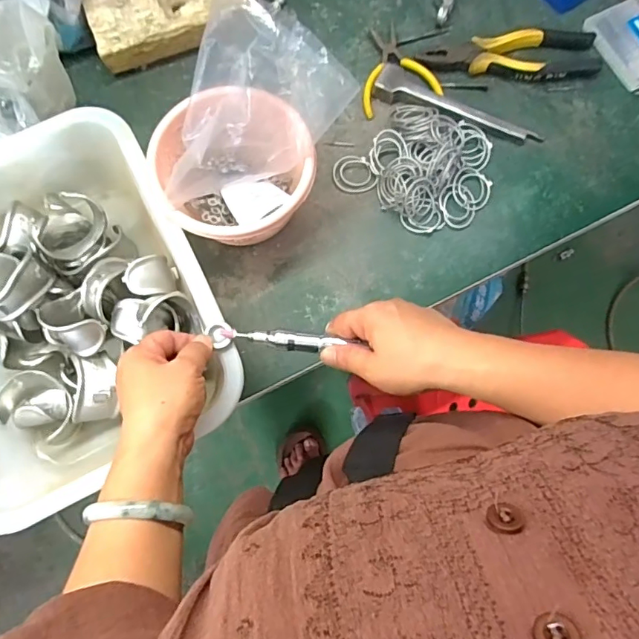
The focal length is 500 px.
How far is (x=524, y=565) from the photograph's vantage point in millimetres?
163

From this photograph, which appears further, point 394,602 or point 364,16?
point 364,16

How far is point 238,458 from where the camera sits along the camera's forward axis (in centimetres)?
120.6

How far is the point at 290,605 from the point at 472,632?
5.9cm

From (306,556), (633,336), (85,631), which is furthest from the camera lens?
(633,336)

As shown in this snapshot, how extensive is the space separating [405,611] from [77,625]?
7.53 inches

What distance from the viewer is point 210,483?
1173 mm

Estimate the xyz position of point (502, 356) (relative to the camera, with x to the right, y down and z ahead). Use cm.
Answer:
(11.5, 2.3, 31.6)

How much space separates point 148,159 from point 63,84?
0.478ft

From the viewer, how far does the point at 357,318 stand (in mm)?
376

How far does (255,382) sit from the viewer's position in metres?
0.486

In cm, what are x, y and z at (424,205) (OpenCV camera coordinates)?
(11.0, -11.9, 52.5)

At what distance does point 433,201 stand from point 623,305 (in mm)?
1054

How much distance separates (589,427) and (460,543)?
0.083 m

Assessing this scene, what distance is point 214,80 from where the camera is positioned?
42.1 cm

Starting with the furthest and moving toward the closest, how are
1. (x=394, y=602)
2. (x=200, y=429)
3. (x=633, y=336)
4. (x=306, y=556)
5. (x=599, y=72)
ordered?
(x=633, y=336)
(x=599, y=72)
(x=200, y=429)
(x=306, y=556)
(x=394, y=602)

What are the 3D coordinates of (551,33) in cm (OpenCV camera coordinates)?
(26.5, -32.7, 57.4)

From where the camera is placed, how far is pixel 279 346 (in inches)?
15.78

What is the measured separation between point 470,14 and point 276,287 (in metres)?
0.395

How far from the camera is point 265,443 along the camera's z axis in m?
1.233

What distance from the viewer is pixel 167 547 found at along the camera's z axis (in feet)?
1.033

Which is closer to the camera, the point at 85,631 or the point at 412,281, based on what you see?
the point at 85,631

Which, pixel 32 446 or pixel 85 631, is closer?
pixel 85 631
